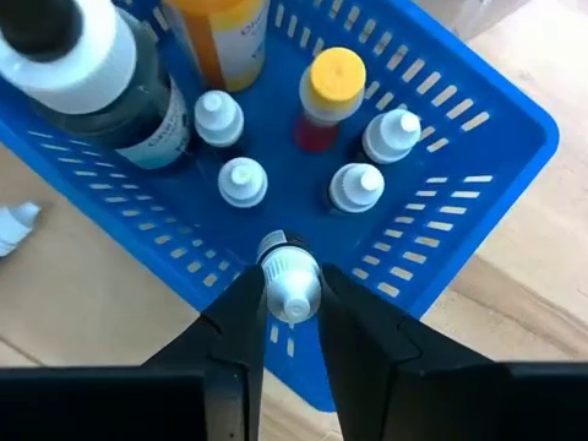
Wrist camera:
Question: what depth is pixel x=278, y=249 at
(A) 10.8 centimetres
(B) 6.9 centimetres
Answer: A

Question: Find the real distance, not the image one, between the small white-capped bottle at x=292, y=281 and the blue basket at x=484, y=146.
(A) 4.3 centimetres
(B) 9.2 centimetres
Answer: B

Question: Tell which is farther away: pixel x=65, y=170 or the blue basket at x=484, y=146.
(A) pixel x=65, y=170
(B) the blue basket at x=484, y=146
Answer: B

Question: What's the spatial distance between pixel x=32, y=265 and pixel x=65, y=170?
(A) 7.4 centimetres
(B) 0.9 centimetres
(C) 1.8 centimetres
(D) 3.7 centimetres
Answer: A

Question: Estimate depth: the small white-capped bottle at x=292, y=281.
(A) 3.1 centimetres
(B) 16.8 centimetres
(C) 5.4 centimetres
(D) 9.6 centimetres
Answer: D

